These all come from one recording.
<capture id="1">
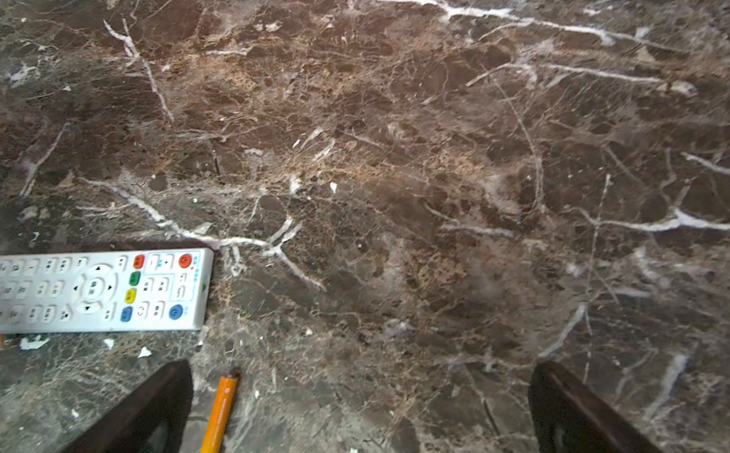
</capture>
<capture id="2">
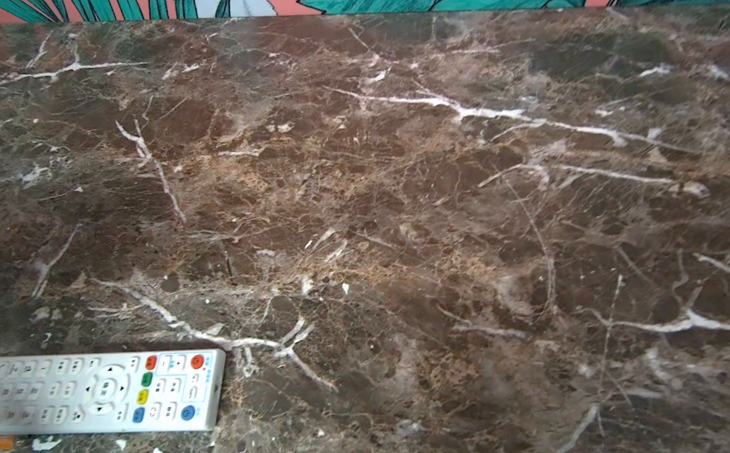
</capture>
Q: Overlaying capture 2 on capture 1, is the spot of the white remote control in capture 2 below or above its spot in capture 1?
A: below
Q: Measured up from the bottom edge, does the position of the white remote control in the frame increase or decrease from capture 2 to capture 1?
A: increase
